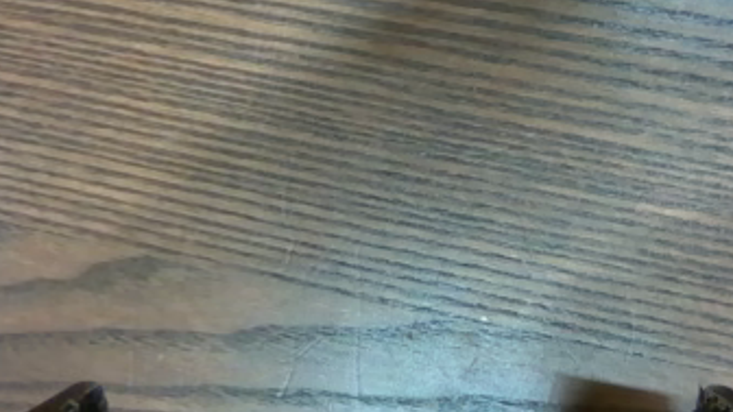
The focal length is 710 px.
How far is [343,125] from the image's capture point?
0.160 meters

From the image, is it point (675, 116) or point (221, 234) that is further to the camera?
point (221, 234)

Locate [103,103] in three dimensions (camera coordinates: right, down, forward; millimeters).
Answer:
(-63, -25, 172)

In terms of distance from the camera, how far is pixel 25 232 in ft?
0.614

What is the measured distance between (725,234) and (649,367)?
3.5cm

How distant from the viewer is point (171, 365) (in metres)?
0.189

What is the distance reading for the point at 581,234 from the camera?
0.154 metres

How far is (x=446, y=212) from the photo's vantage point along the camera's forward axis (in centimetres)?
16.0

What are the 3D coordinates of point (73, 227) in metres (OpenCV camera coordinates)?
(-0.074, 0.005, 0.184)

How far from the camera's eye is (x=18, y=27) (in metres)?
0.171

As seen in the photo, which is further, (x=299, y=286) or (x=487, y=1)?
(x=299, y=286)

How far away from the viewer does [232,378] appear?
0.186 metres

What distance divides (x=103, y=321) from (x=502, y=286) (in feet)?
0.342

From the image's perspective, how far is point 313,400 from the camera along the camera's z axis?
0.182 meters

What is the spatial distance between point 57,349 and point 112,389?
0.018 meters

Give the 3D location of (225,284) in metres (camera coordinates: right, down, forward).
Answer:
(-0.035, 0.019, 0.178)

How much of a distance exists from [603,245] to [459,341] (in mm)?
41

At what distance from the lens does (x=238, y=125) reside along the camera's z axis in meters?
0.166

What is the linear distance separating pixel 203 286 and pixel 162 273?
11mm

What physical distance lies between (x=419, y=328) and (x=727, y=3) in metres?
0.097
